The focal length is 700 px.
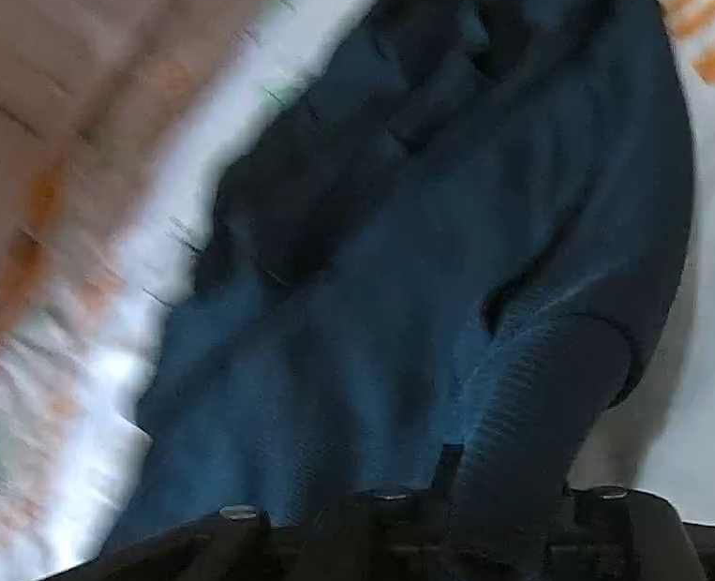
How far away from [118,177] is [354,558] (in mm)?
1284

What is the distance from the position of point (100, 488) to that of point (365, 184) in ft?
1.193

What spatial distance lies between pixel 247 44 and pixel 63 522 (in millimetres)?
739

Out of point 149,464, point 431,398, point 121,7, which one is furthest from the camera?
point 121,7

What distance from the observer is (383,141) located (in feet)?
1.079

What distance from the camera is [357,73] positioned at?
1.267 ft

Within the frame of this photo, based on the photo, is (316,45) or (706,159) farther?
(316,45)

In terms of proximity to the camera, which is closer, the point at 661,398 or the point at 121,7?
the point at 661,398

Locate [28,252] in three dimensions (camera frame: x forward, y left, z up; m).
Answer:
(1.416, 0.729, 0.083)

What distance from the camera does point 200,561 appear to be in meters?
0.079

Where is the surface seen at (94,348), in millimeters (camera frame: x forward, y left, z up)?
(819, 328, -68)

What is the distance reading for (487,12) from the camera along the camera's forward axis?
328 millimetres

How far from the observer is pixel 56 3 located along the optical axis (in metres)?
1.386

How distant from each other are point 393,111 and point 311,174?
0.179 feet

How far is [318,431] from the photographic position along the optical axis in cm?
26.8

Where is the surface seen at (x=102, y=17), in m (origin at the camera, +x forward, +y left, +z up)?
(1.412, 0.592, 0.598)

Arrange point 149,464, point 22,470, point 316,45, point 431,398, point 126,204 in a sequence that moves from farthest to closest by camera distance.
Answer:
point 126,204 → point 22,470 → point 316,45 → point 149,464 → point 431,398

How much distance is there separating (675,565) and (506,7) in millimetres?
306

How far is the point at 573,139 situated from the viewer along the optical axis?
0.227 metres

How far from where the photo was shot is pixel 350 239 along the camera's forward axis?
33.8 centimetres

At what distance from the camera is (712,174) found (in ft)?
0.568

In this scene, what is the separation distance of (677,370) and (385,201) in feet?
0.624

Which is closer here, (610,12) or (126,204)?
(610,12)
